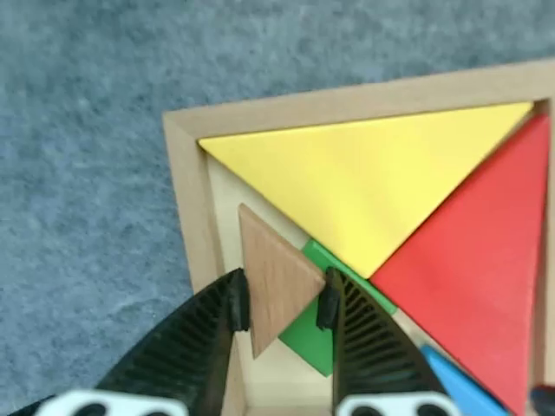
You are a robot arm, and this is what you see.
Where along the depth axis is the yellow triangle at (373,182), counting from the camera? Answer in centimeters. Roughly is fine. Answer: 12 centimeters
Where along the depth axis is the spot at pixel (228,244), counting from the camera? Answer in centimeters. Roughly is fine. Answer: 13 centimeters
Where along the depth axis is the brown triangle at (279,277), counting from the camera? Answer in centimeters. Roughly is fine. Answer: 12 centimeters
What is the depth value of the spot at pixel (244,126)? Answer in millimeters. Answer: 119 millimeters
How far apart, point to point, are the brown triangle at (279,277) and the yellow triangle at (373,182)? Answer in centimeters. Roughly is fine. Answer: 4 centimeters
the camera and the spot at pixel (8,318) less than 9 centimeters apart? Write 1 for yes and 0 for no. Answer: 0
